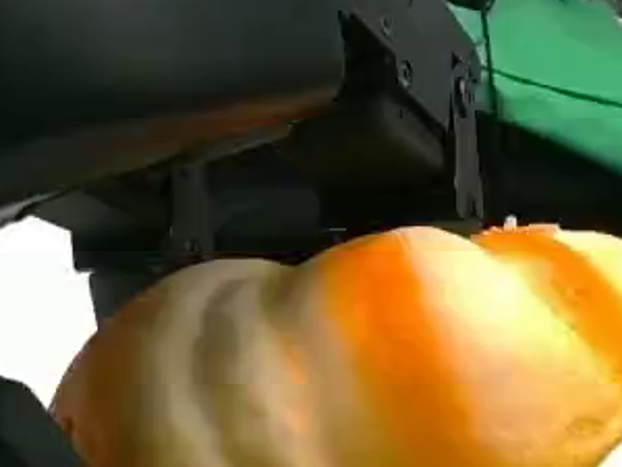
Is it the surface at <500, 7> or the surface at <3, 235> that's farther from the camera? The surface at <500, 7>.
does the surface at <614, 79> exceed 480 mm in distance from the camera Yes.
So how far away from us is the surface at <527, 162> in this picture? About 695 mm.
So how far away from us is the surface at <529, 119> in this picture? About 677 mm.
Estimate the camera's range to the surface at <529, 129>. About 682 mm.
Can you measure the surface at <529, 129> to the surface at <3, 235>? About 432 mm.
